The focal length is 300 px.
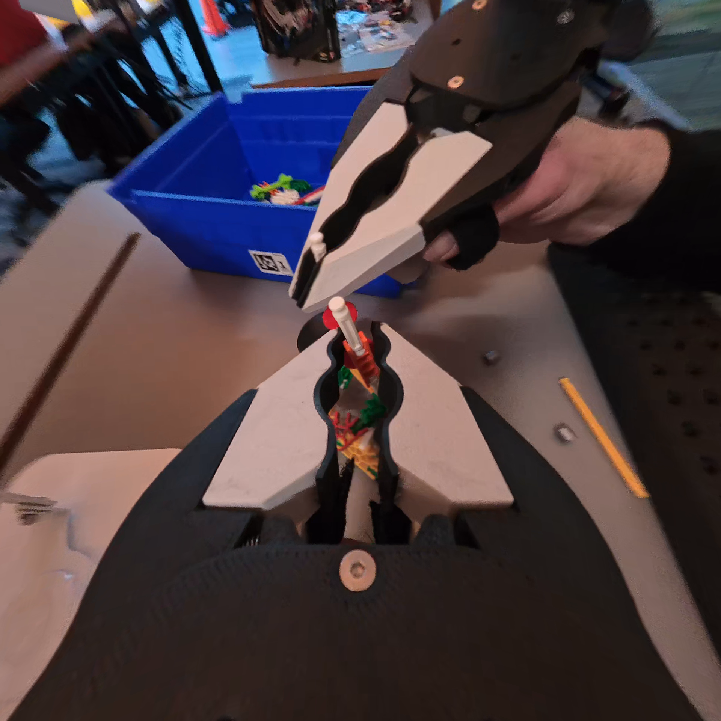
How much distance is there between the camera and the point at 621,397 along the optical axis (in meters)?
0.218

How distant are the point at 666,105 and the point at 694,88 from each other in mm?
310

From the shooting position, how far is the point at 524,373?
0.247 meters

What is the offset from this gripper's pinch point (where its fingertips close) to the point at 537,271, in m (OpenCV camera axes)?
(0.175, -0.073, 0.148)

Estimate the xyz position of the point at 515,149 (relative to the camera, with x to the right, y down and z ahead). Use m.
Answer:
(0.058, -0.079, 0.113)

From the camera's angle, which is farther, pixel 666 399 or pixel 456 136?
pixel 666 399

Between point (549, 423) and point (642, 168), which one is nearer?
point (642, 168)

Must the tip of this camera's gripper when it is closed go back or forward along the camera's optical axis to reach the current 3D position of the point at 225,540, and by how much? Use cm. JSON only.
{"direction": "back", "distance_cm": 9.5}

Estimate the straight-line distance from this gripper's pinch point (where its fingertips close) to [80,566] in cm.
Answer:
25.6

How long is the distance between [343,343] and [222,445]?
0.064m

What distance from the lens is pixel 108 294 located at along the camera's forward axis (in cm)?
36.5

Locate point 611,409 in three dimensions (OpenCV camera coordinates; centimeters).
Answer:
(18.5, 3.6, 22.3)

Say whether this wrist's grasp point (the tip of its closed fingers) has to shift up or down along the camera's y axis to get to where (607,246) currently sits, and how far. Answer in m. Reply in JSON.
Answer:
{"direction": "up", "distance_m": 0.069}

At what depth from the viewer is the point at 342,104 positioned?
342 millimetres

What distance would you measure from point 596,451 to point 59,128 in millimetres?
3440

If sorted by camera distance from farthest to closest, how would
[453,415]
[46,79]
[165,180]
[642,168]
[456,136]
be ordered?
[46,79]
[165,180]
[642,168]
[456,136]
[453,415]

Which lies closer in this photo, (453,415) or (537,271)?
(453,415)

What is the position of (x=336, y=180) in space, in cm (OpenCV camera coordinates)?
(-1.1, -8.6, 14.4)

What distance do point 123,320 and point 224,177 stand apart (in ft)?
0.733

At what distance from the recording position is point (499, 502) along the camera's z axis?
0.207 feet

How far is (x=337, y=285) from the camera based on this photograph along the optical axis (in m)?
0.138

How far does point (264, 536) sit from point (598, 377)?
273 millimetres

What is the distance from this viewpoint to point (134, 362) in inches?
12.03

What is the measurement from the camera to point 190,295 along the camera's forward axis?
345 mm

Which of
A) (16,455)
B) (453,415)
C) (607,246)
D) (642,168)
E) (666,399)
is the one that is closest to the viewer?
(453,415)

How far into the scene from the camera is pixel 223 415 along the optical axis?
84 millimetres

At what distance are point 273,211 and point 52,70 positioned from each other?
2.432 m
